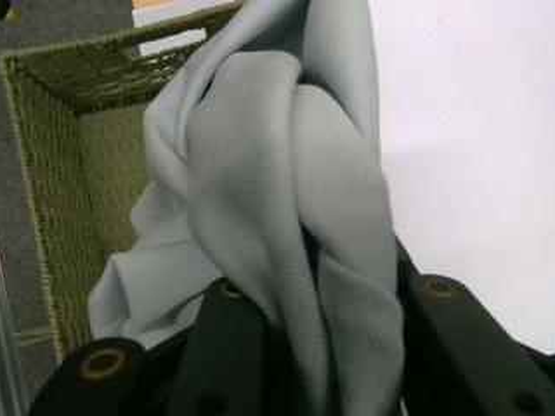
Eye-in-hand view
Pixel (47, 71) or pixel (472, 25), farther from camera?
pixel (472, 25)
Pixel (450, 177) or pixel (21, 295), farther from camera?
pixel (21, 295)
Pixel (358, 212) or pixel (77, 337), farther from camera?
pixel (77, 337)
